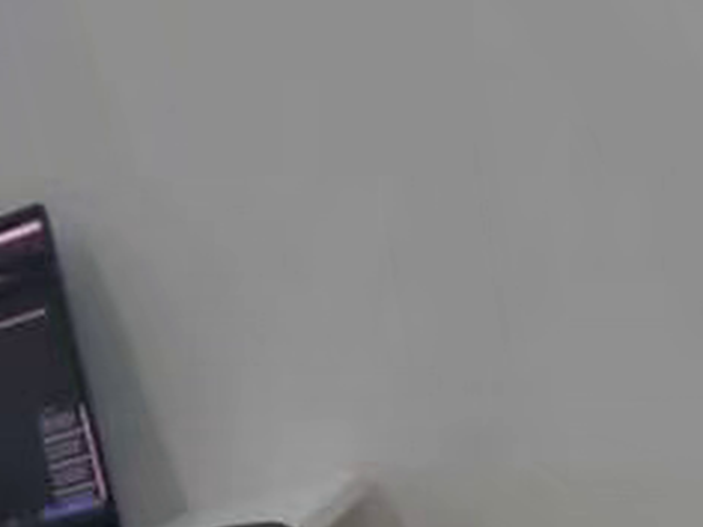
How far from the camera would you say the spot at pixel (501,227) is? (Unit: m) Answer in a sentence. Measured from the camera, the spot at pixel (501,227) is 0.668 m away.
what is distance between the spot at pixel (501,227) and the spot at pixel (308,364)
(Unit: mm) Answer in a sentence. The spot at pixel (308,364) lies at a distance from the spot at pixel (501,227) of about 175 mm.
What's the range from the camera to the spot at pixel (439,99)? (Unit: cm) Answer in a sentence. In this image, the depth of the spot at pixel (439,99) is roughly 67.7 cm.
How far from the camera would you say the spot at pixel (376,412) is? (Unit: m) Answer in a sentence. The depth of the spot at pixel (376,412) is 0.713 m.
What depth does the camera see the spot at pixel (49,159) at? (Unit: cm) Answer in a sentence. The estimated depth of the spot at pixel (49,159) from the camera is 79.1 cm.
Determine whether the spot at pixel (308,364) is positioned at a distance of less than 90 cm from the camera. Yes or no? Yes.
